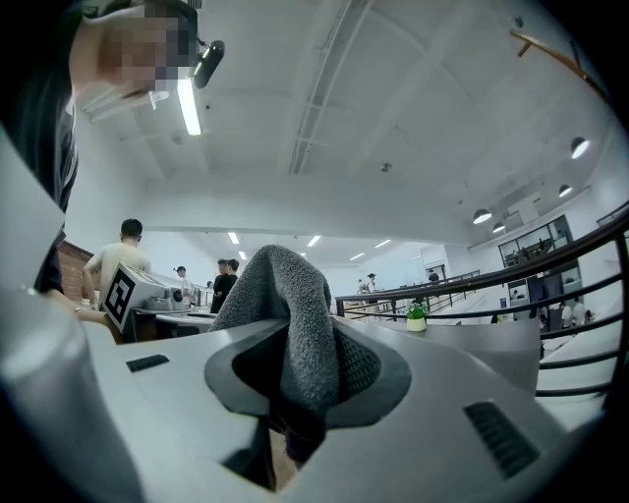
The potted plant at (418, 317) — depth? Somewhere near 79.7cm.
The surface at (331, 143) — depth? Somewhere near 244.6cm.
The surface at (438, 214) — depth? Somewhere near 382.7cm.
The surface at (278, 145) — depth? Somewhere near 229.8cm.
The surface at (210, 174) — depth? Somewhere near 243.2cm.
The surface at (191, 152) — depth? Somewhere near 195.4cm.
